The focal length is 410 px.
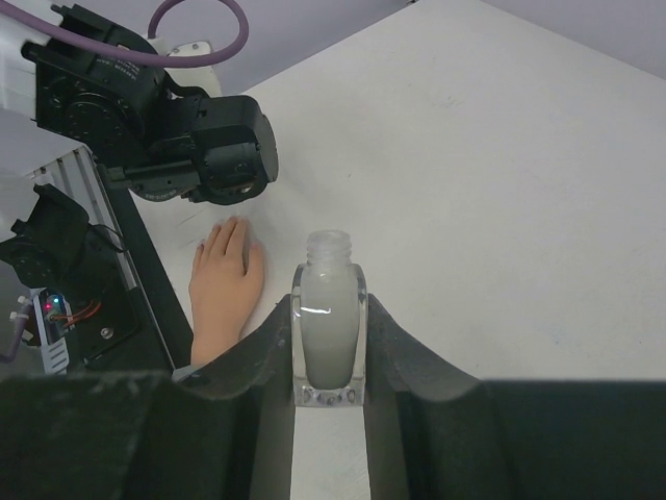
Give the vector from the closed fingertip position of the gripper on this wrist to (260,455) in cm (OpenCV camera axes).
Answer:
(-1.1, 1.7, -7.9)

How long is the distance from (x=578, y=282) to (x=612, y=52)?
0.40m

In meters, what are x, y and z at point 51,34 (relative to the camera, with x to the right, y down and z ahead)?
(-0.168, -0.131, 0.239)

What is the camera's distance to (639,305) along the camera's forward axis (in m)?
0.40

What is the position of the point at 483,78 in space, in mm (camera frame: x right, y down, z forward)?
(230, -271, 620)

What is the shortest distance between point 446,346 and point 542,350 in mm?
89

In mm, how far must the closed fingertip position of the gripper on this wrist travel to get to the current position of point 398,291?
307

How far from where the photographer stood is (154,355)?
44.6cm

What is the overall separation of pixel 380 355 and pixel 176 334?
427mm

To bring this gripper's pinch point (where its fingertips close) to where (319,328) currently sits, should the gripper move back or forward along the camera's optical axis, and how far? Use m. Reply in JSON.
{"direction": "back", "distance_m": 0.039}

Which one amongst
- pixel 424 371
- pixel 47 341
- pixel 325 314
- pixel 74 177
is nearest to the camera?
pixel 424 371

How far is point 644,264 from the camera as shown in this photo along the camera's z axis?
417mm

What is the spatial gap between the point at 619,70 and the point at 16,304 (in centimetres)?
88.8

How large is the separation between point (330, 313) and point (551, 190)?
46.9cm

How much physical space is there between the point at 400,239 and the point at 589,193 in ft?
0.75

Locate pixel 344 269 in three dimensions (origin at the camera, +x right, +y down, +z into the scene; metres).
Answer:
(0.003, 0.004, 0.112)

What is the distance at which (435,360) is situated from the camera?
0.287 feet

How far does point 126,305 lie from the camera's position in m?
0.48

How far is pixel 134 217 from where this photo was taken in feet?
1.92

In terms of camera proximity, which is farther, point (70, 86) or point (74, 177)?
point (74, 177)

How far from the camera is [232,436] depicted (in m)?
0.05

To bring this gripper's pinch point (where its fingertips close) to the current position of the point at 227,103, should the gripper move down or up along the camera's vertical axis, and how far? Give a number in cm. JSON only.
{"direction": "up", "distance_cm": 13.0}

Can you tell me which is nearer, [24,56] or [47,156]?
[24,56]

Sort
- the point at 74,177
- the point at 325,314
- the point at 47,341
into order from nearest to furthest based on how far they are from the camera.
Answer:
the point at 325,314 < the point at 47,341 < the point at 74,177

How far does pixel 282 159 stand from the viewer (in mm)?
594

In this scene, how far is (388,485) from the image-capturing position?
0.234 feet
